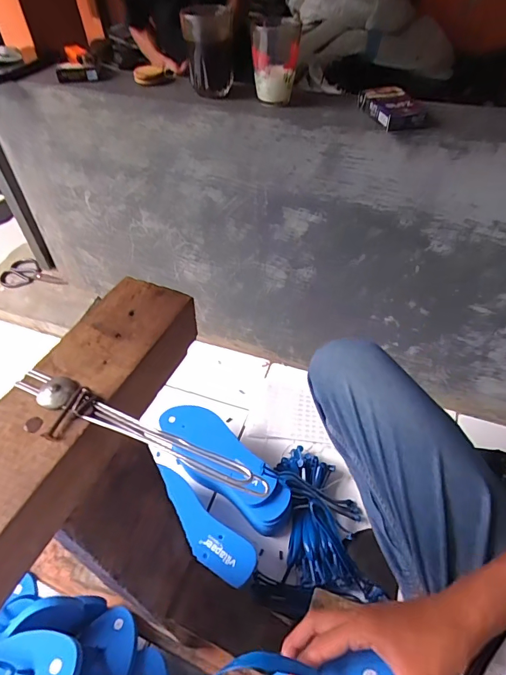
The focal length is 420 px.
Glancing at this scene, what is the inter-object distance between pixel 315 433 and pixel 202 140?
21.73 inches

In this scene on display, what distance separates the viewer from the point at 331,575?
0.633m

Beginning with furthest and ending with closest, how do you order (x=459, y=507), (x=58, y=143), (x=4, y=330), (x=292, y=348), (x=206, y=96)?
1. (x=4, y=330)
2. (x=292, y=348)
3. (x=58, y=143)
4. (x=206, y=96)
5. (x=459, y=507)

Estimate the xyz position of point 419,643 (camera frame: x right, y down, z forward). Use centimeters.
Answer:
(12.9, 23.6, 32.3)

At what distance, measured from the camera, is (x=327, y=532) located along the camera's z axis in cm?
66.9

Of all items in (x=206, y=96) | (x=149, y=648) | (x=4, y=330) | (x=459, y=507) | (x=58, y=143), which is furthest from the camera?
(x=4, y=330)

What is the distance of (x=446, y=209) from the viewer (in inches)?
22.62

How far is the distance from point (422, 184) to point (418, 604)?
0.485 m

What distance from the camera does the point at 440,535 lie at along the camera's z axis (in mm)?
436

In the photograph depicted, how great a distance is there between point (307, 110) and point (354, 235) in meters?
0.189

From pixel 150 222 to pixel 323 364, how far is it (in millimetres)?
461

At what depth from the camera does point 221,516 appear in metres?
0.732

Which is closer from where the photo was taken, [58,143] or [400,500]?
[400,500]

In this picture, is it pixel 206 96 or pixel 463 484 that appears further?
pixel 206 96

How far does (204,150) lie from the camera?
0.643 m

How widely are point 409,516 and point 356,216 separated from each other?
41.5cm

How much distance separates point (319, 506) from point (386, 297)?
0.365 meters

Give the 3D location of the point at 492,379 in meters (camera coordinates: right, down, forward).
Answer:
(0.428, 0.075, 0.748)

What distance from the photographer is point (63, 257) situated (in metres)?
0.960

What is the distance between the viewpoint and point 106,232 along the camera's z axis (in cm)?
84.8

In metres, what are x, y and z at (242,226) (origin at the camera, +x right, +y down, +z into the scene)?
(-0.018, -0.191, 0.720)

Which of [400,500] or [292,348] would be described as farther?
[292,348]

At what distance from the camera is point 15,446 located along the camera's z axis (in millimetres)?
206
